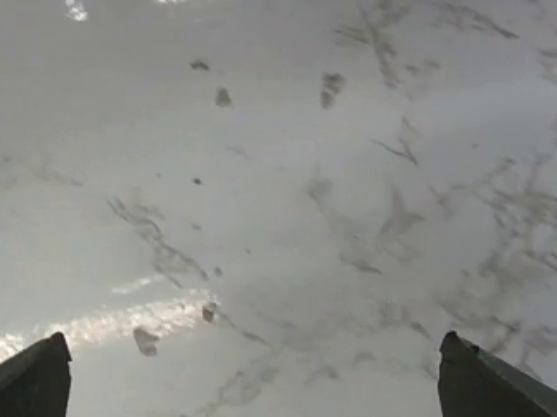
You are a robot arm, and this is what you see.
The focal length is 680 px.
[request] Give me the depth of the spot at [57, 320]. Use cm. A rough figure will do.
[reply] Around 23 cm
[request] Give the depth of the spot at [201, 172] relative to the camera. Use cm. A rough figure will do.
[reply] Around 22 cm
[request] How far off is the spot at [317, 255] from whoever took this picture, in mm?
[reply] Around 223 mm
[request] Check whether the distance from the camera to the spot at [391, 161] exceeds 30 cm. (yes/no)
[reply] No
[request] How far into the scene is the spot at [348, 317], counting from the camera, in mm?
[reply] Around 227 mm
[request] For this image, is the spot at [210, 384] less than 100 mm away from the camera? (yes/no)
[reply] No
